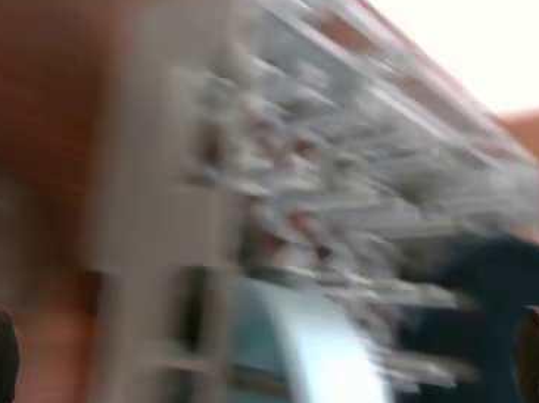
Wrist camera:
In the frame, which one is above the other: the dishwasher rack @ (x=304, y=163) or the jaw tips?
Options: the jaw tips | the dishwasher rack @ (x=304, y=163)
the dishwasher rack @ (x=304, y=163)
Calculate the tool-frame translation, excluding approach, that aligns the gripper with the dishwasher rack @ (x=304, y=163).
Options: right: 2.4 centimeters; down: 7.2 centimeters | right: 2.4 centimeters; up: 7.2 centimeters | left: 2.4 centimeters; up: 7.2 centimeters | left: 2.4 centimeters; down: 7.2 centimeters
right: 2.4 centimeters; down: 7.2 centimeters
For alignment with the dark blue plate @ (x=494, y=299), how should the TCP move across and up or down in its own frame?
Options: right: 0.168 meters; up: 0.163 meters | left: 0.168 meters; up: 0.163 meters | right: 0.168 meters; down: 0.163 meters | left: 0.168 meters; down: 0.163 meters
right: 0.168 meters; down: 0.163 meters
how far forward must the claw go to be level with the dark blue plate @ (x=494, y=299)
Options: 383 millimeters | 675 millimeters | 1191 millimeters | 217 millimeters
217 millimeters
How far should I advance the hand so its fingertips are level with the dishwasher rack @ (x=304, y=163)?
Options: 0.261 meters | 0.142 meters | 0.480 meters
0.261 meters
